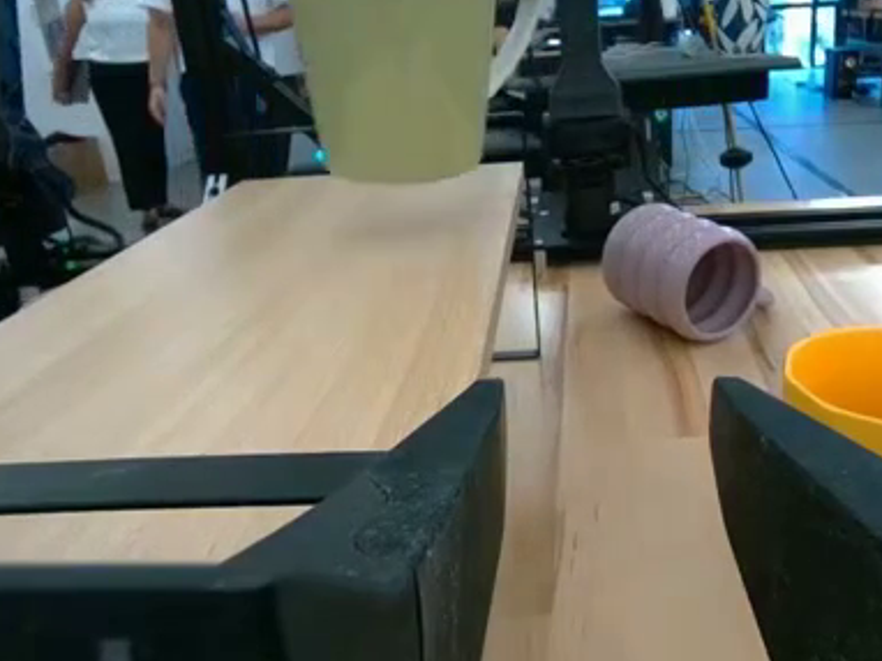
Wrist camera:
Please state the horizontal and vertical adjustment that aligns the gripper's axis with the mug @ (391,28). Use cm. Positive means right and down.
-7.1, -4.5
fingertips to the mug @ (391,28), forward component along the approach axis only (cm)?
20.9
